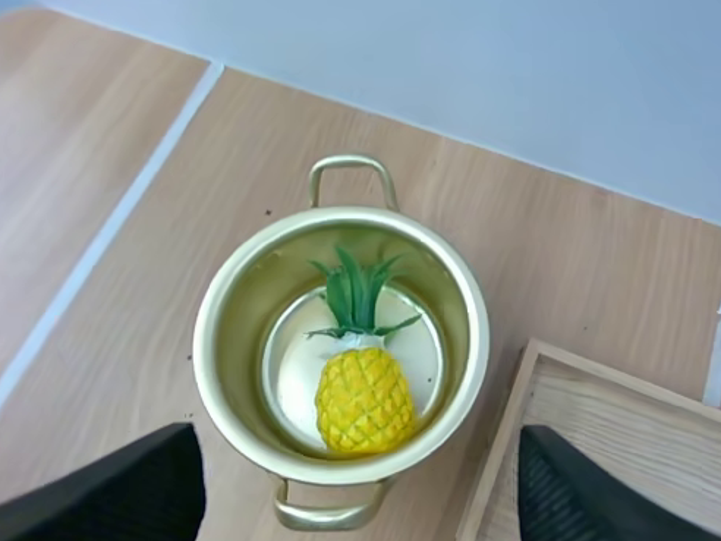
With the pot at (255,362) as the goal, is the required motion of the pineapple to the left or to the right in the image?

Left.

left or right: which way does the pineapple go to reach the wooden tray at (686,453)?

Right.

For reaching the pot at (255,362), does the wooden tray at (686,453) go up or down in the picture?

Up.

